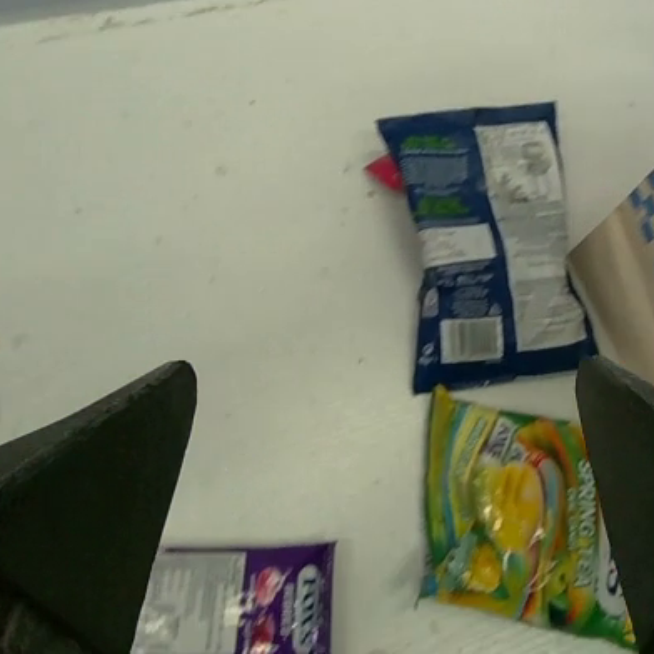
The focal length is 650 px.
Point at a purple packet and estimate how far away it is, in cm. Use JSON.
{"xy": [237, 606], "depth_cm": 34.2}
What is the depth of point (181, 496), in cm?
37.8
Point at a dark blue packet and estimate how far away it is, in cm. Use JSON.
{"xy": [487, 246], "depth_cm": 43.5}
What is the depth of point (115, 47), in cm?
48.4
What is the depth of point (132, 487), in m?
0.112
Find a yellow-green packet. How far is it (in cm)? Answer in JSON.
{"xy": [521, 529], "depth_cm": 37.1}
